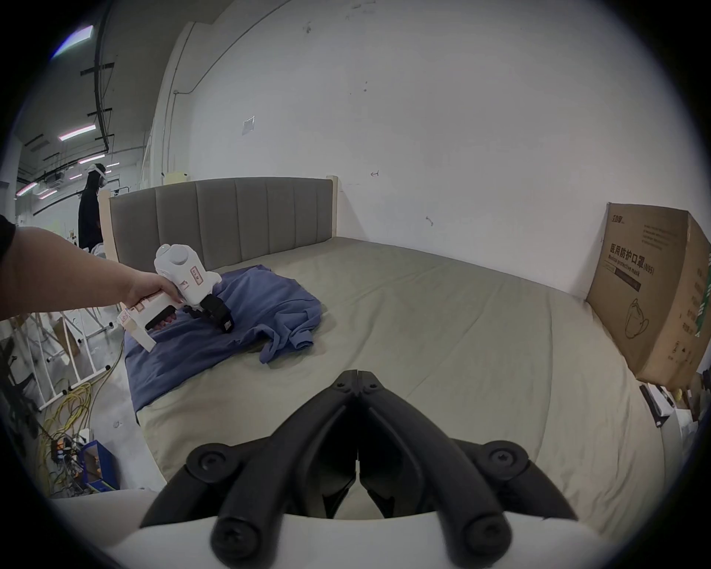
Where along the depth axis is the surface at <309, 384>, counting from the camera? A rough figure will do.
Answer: about 11 in
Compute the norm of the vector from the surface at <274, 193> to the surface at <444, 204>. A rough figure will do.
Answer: about 32 in
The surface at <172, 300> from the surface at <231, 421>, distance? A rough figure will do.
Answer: about 10 in
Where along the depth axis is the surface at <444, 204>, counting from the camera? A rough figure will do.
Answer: about 37 in
